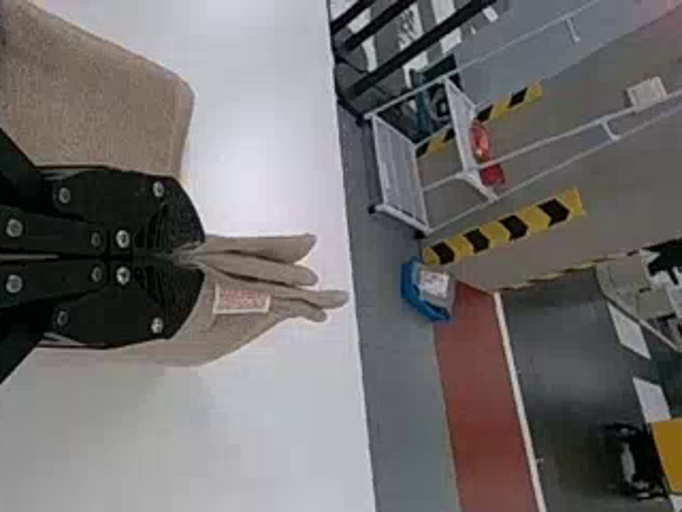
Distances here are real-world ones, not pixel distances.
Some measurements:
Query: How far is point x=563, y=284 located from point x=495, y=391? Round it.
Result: 2.4 m
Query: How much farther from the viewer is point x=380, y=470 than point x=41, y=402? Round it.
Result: 1.4 m
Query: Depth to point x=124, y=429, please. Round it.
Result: 0.3 m
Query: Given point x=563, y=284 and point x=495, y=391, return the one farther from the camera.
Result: Point x=563, y=284
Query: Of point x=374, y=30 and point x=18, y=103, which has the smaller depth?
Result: Point x=18, y=103
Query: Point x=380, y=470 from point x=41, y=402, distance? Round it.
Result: 1.6 m
